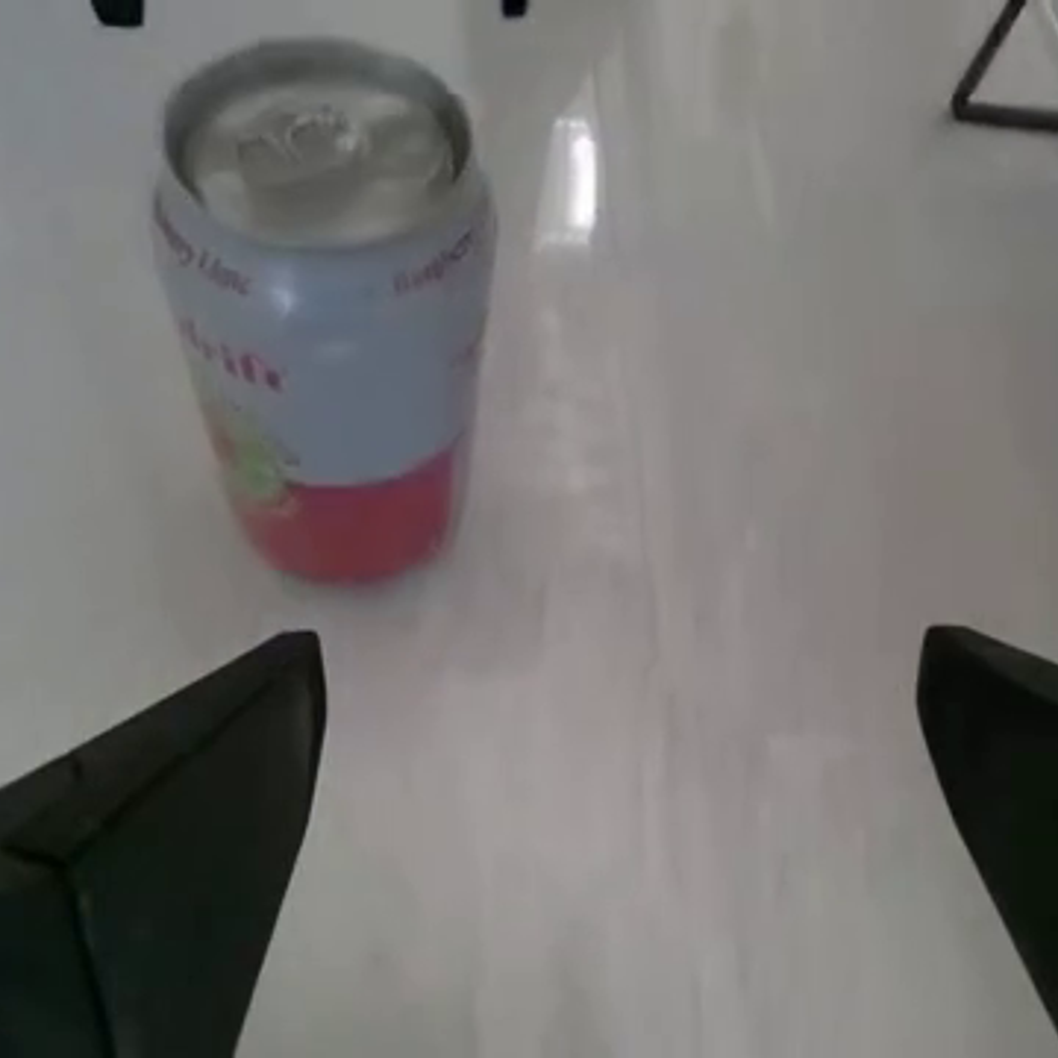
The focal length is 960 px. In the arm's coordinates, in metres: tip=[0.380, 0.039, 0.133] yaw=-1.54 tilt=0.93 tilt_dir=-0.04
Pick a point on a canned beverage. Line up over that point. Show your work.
Canned beverage: at (321, 189)
Going straight down, the gripper lands at: (528, 912)
Gap right in the picture ≈ -0.047 m
Gap up in the picture ≈ 0.091 m
Picture right, in the arm's axes = (cos(yaw), sin(yaw)) = (cos(-1.54), sin(-1.54)) = (0.031, -1.000)
Picture up, in the arm's axes = (-sin(yaw), cos(yaw)) = (1.000, 0.031)
Move = gap right * picture right + gap up * picture up = -0.047 * (0.031, -1.000) + 0.091 * (1.000, 0.031) = (0.090, 0.050) m
Target = tip + move = (0.380, 0.039) + (0.090, 0.050) = (0.470, 0.089) m
Length of the move = sqrt(0.090^2 + 0.050^2) = 0.103 m
Already lined up (within 0.02 m)? 0.103 >= 0.02, so no
